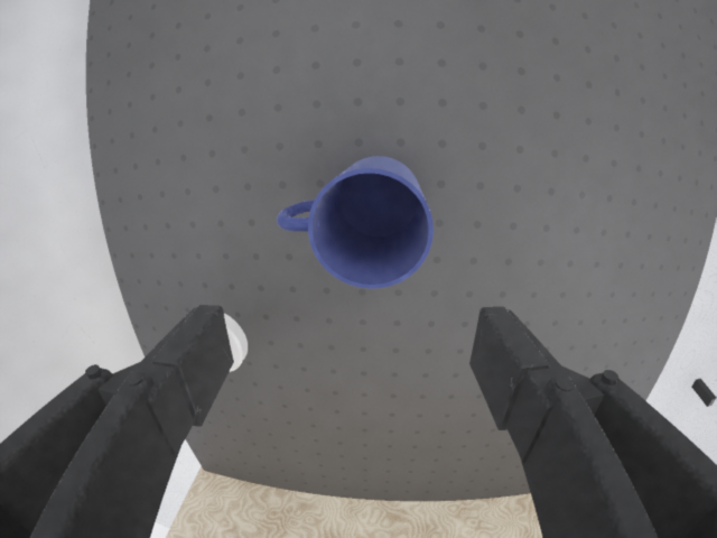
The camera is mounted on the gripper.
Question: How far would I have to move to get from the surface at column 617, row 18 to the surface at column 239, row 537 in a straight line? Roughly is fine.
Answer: Approx. 0.94 meters

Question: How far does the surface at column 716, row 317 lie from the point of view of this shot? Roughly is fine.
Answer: Approx. 1.03 meters

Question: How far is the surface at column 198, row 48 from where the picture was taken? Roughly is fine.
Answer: Approx. 0.26 meters

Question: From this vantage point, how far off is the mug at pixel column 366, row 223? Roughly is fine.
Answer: Approx. 0.31 meters

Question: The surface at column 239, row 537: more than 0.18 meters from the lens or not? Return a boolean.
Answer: True

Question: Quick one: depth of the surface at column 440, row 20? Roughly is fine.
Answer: Approx. 0.23 meters

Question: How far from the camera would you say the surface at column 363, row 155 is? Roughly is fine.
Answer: Approx. 0.29 meters

